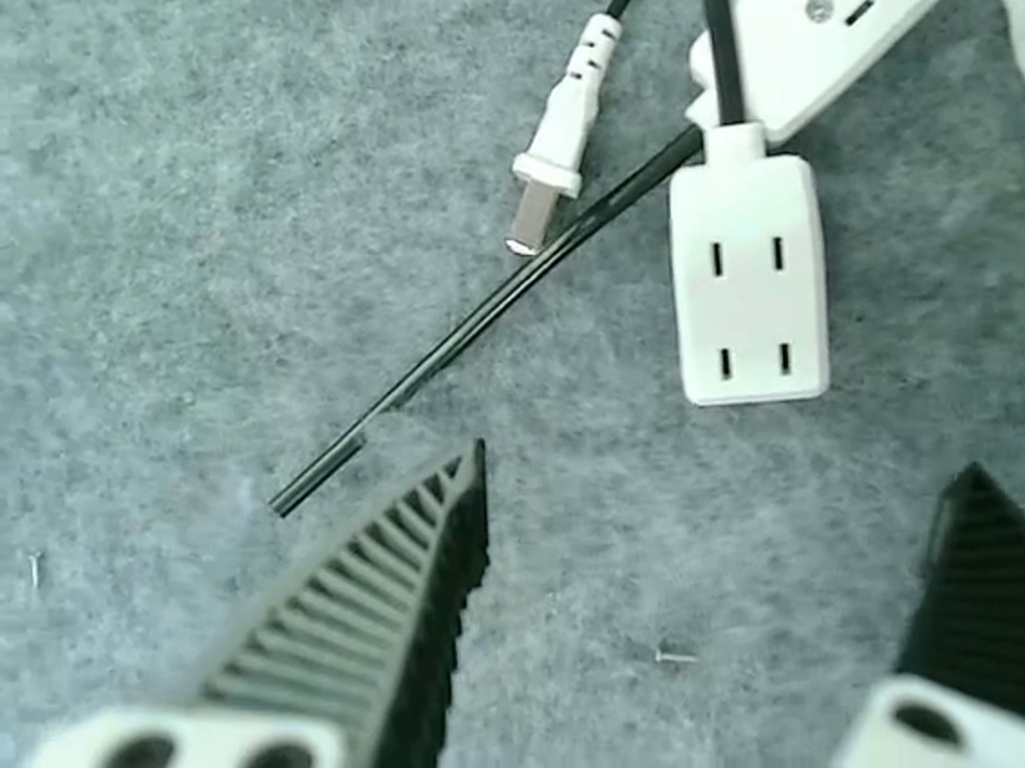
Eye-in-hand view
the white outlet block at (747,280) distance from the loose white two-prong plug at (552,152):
2.0 inches
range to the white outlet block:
6.4 inches
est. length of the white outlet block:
2.2 inches
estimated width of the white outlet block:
1.1 inches
